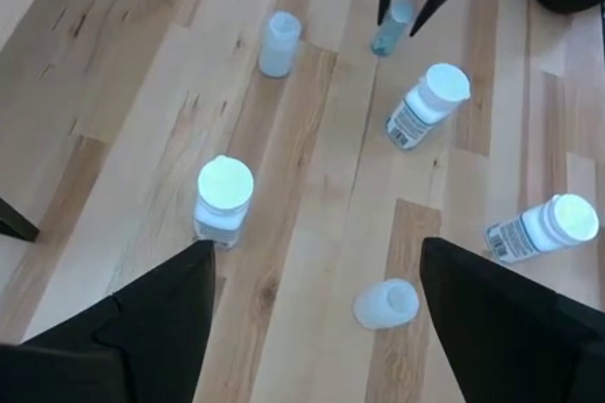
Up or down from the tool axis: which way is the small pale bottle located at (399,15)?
Up.
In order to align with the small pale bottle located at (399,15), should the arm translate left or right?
Right.
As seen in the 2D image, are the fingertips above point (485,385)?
Yes.
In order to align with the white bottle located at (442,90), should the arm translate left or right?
Right.
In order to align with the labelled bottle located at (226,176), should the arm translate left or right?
Left.
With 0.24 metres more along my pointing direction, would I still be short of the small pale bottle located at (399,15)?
Yes.
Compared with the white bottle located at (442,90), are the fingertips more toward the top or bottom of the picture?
Bottom.
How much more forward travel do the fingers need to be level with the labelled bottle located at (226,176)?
Roughly 7.6 inches.
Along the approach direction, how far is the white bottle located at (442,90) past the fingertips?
Roughly 10.9 inches.
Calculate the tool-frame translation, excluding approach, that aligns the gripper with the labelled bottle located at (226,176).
Left: 1.8 inches, down: 1.7 inches.
